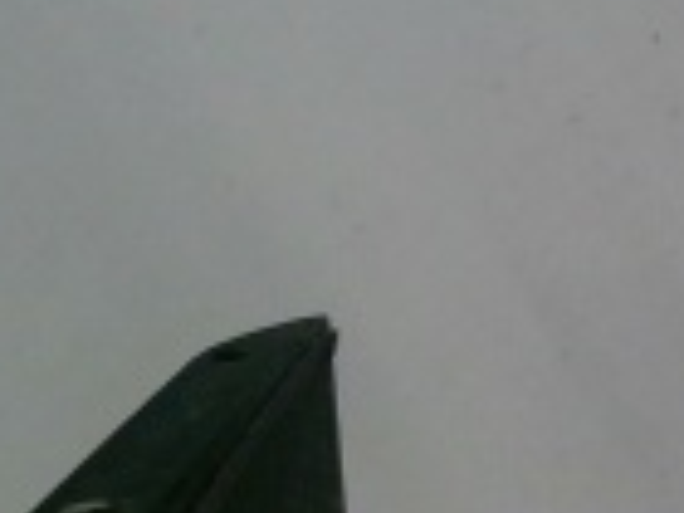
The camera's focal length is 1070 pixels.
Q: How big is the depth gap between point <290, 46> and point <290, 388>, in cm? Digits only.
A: 18.9
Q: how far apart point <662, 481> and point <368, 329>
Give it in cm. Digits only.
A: 7.9
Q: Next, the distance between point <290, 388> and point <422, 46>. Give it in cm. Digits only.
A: 19.2
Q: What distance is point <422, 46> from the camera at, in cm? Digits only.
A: 27.1
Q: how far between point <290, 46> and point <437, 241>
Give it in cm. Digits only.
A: 6.3
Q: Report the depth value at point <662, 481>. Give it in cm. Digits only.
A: 23.7
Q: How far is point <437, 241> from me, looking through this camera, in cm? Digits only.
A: 26.1
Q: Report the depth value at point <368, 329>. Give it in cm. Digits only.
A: 26.2
